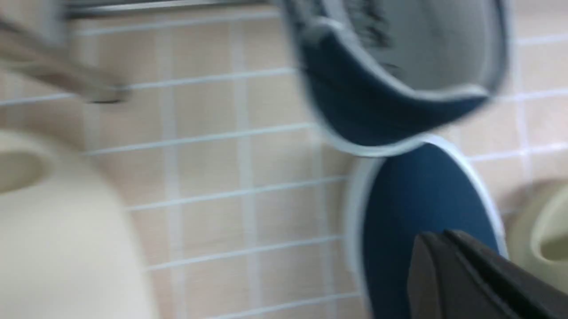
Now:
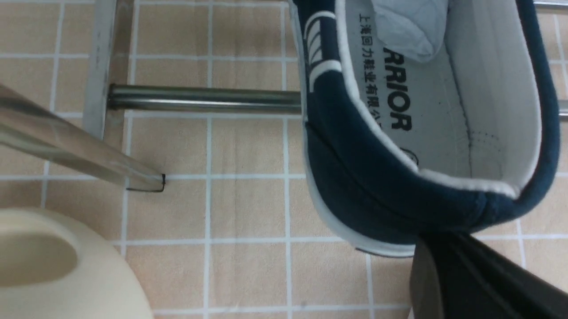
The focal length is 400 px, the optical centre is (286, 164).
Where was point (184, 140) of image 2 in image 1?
[135, 52]
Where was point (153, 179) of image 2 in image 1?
[109, 89]
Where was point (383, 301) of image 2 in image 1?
[330, 174]
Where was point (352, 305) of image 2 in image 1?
[304, 182]
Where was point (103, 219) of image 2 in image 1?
[74, 132]
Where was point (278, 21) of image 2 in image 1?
out of view
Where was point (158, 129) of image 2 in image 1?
[108, 44]
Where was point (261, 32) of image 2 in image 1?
out of view
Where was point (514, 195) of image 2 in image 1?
moved
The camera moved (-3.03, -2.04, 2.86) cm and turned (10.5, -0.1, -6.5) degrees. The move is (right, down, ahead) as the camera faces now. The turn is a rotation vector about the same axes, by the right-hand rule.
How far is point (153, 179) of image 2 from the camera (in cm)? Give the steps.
Match in image 1: (109, 89)
Lens distortion: small
Without the rotation = (109, 89) rotated by (-10.5, 0.1, 6.5) degrees = (119, 144)
Shift in y = 144 - 179 = -35 px
Pixels from centre = 144 - 164 = -20 px
Depth = (focal length · move down - pixels from centre · move ahead) / shift = (400 · (-2.04) - (-20) · 2.86) / (-35) = (-816 - (-57.2)) / (-35) = -758.8 / (-35) = 21.7 cm
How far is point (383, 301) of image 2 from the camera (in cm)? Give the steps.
Match in image 1: (330, 174)
Lens distortion: small
Without the rotation = (330, 174) rotated by (-10.5, 0.1, 6.5) degrees = (326, 254)
Shift in x = 326 - 383 = -57 px
Pixels from centre = 326 - 286 = 40 px
Depth = (focal length · move right - pixels from centre · move ahead) / shift = (400 · (-3.03) - 40 · 2.86) / (-57) = (-1212 - 114.4) / (-57) = -1326.4 / (-57) = 23.3 cm
